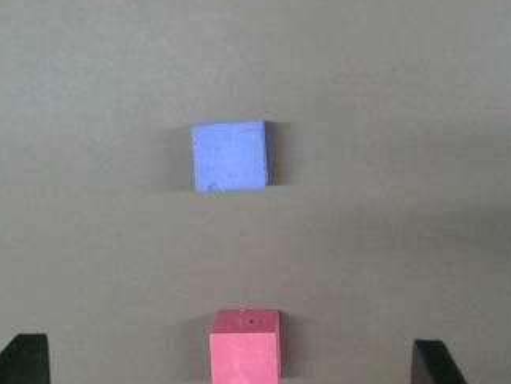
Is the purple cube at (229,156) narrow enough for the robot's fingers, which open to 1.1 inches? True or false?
false
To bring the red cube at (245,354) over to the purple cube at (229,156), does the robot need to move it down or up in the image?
up
